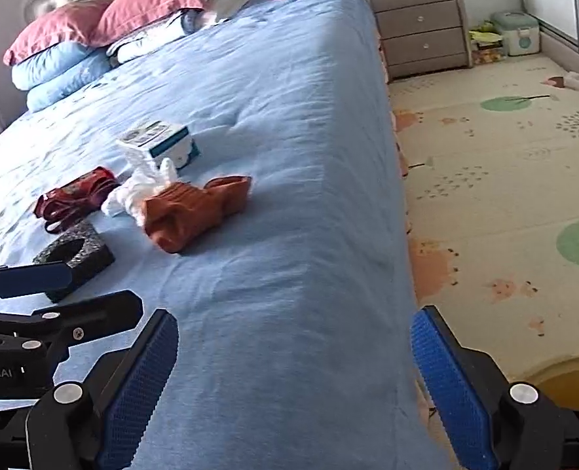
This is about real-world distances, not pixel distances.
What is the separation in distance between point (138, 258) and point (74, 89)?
1.817m

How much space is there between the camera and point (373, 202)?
1.363 feet

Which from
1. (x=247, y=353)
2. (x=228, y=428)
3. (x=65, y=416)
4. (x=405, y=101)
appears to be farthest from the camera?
(x=405, y=101)

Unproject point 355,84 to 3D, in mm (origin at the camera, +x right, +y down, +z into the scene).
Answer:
(99, -222, 564)

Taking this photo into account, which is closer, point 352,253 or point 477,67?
point 352,253

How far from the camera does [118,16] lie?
151.0 centimetres

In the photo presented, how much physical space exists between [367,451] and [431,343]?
12.5 cm

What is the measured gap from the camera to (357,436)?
19.2cm

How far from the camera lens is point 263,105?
48.8 cm

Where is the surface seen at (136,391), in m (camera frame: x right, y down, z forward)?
(-0.037, 0.039, 0.089)

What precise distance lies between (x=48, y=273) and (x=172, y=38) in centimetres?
157.4

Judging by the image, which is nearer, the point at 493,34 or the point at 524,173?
the point at 524,173

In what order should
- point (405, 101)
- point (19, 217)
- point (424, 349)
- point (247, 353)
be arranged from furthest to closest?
point (405, 101), point (19, 217), point (247, 353), point (424, 349)

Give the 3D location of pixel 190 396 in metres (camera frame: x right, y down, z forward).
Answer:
(-0.048, 0.079, 0.181)

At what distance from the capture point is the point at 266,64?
0.628 meters

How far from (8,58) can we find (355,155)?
2183 mm

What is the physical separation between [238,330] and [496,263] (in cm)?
76.2

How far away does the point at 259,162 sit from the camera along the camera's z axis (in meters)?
0.363

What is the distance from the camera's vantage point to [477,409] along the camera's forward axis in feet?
0.245

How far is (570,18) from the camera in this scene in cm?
119.0

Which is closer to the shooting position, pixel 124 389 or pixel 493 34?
pixel 124 389

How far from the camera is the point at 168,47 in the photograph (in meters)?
1.443

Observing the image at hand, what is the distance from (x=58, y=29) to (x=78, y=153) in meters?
1.435
